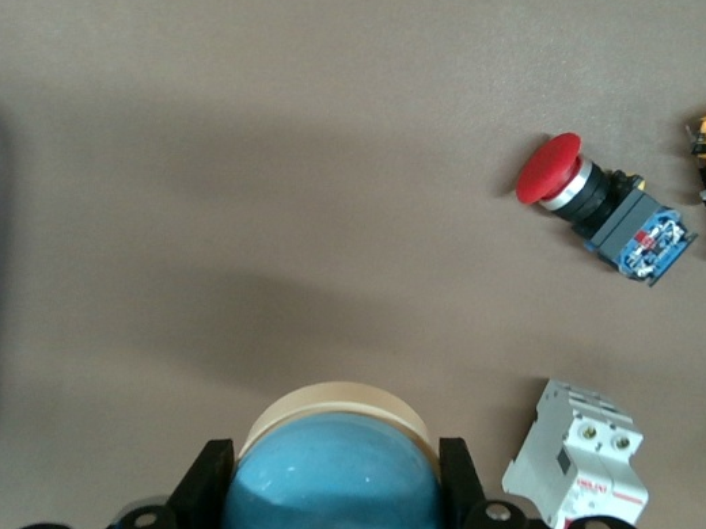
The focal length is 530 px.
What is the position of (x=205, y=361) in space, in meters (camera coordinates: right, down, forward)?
(-0.084, 0.055, 0.301)

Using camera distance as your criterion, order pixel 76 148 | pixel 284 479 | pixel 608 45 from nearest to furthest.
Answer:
pixel 284 479, pixel 608 45, pixel 76 148

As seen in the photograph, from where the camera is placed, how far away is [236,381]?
0.30 m

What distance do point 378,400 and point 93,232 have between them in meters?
0.21

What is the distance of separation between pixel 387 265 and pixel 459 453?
0.478 feet

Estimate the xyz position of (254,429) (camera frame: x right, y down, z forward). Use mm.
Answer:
(-28, 47, 149)

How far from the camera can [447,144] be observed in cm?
26.0

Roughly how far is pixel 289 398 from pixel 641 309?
213 mm

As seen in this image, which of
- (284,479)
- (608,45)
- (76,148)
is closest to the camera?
(284,479)

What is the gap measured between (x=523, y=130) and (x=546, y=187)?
38 mm

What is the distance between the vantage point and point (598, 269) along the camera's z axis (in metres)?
0.27

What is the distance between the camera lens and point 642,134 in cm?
25.2

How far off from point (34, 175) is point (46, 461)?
0.584ft

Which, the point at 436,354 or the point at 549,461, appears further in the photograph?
the point at 436,354

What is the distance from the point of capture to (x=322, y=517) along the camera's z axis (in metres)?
0.12

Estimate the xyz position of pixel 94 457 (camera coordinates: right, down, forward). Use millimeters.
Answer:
(-159, 119, 325)

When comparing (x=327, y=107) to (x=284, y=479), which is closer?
(x=284, y=479)

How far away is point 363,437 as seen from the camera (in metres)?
0.13

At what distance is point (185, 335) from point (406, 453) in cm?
20.0

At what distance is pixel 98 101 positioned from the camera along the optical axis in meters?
0.27

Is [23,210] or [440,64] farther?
[23,210]

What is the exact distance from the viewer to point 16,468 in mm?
332

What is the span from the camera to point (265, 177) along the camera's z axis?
271mm
